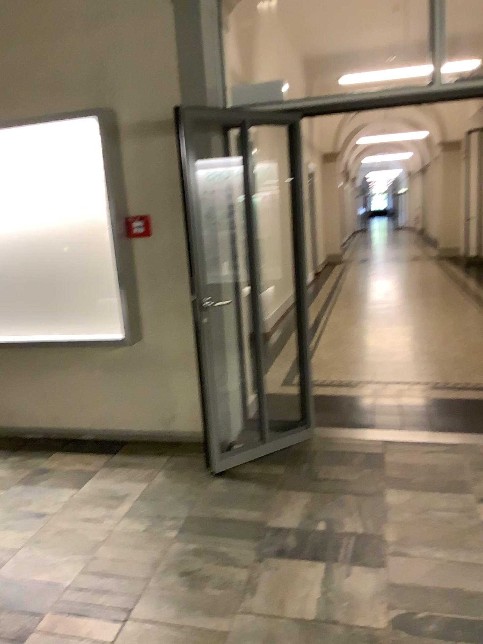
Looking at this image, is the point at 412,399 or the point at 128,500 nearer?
the point at 128,500

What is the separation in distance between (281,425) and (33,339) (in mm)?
1860

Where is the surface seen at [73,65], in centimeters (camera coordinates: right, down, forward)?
(-106, -158, 338)

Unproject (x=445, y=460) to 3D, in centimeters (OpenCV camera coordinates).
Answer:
(124, 88, 323)

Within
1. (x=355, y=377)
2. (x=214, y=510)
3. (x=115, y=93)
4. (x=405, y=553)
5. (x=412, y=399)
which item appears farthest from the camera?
(x=355, y=377)

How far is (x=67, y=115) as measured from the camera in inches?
136

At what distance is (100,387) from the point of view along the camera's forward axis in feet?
12.4

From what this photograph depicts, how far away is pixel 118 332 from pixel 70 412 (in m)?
0.77

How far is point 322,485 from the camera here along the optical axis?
3041mm

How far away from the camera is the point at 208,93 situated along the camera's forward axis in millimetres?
3217

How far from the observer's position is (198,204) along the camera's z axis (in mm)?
3381

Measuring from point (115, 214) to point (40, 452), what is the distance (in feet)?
5.76

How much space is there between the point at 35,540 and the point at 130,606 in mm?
773

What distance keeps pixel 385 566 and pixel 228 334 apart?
179 cm

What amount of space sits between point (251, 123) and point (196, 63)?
509mm

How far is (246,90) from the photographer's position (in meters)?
3.47

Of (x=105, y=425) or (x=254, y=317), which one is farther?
(x=105, y=425)

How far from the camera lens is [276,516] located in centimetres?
277

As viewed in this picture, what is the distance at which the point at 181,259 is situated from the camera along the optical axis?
11.4ft

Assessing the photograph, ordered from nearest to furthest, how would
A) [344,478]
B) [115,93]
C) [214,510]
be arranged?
[214,510]
[344,478]
[115,93]

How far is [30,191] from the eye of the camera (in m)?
3.56

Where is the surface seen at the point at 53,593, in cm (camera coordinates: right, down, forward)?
(-81, 120, 230)
